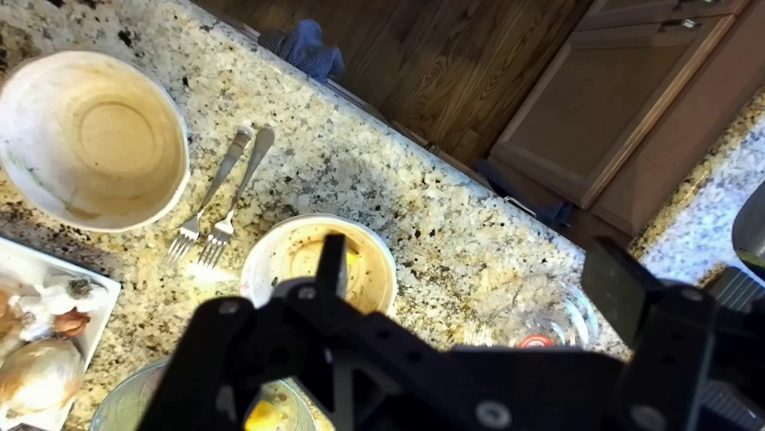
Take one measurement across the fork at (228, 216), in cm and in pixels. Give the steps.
True span ≈ 21.1 cm
Edge pixels: (205, 266), (271, 129)
Apparent span = √((271 - 205)² + (266 - 129)²) = 152 px
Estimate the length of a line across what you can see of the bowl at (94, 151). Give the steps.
True span ≈ 20.0 cm
Edge pixels: (94, 52), (94, 230)
Apparent span = 230 - 52 = 178 px
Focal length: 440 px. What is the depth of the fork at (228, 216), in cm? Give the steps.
Distance = focal length × true span / apparent span = 440 × 21.1 / 152 = 61.1 cm
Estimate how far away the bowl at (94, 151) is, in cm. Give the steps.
Distance = focal length × true span / apparent span = 440 × 20.0 / 178 = 49.4 cm
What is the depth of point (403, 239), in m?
0.629
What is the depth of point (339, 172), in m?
0.587
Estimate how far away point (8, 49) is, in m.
0.498
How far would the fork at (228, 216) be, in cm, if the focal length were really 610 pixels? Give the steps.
Distance = focal length × true span / apparent span = 610 × 21.1 / 152 = 84.7 cm
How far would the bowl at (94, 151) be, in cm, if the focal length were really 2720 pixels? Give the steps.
Distance = focal length × true span / apparent span = 2720 × 20.0 / 178 = 305.6 cm
